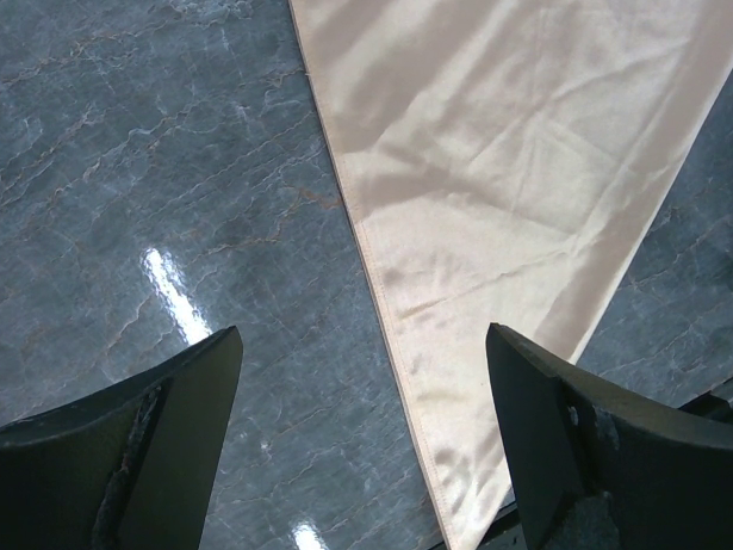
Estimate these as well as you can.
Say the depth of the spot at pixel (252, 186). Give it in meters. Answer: Approximately 0.30 m
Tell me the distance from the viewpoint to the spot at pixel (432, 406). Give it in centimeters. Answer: Approximately 36 cm
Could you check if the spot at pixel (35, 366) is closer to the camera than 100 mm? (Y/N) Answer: N
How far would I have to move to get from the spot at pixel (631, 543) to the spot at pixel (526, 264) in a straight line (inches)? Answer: Approximately 12 in
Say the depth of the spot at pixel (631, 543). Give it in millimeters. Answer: Approximately 70 mm
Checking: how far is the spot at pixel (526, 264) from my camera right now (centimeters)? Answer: Approximately 36 cm
